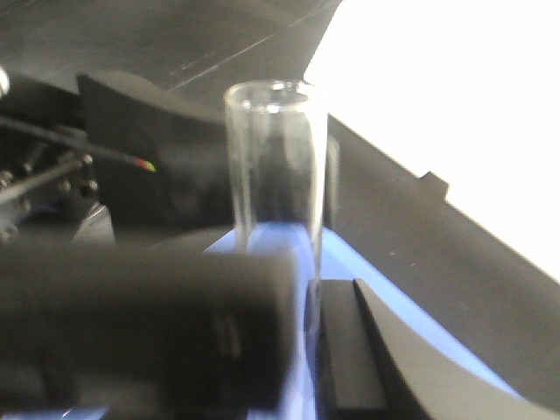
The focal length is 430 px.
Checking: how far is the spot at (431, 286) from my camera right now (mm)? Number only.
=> 352
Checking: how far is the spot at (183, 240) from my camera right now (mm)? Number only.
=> 150
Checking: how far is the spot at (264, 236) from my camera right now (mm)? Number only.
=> 98
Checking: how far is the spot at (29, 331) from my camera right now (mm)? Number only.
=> 61
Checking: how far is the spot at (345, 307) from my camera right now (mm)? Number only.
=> 98
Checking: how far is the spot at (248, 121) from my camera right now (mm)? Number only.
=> 92
